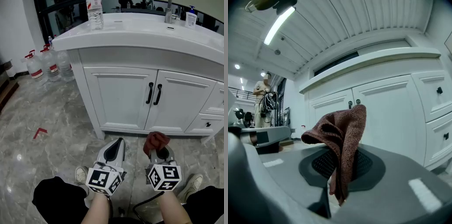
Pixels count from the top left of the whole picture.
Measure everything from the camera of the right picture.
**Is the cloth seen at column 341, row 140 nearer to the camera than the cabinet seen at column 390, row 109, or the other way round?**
The cloth is nearer.

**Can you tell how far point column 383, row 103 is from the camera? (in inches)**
Estimated at 9.2 inches.

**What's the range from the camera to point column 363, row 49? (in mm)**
The camera is 1408 millimetres from point column 363, row 49.

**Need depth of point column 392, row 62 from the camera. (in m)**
Point column 392, row 62 sits about 0.212 metres away.

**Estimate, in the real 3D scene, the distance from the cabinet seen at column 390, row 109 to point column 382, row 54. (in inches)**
Straight line: 9.9 inches.

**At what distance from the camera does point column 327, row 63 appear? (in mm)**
Roughly 2022 millimetres from the viewpoint.

